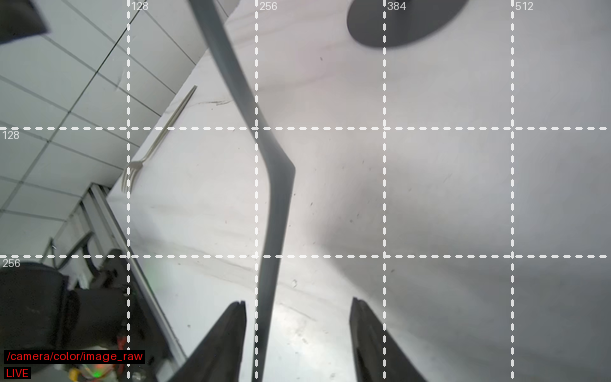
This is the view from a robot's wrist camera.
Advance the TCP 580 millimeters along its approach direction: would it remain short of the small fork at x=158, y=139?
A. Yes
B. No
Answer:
B.
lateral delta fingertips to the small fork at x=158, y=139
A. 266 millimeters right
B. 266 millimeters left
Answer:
B.
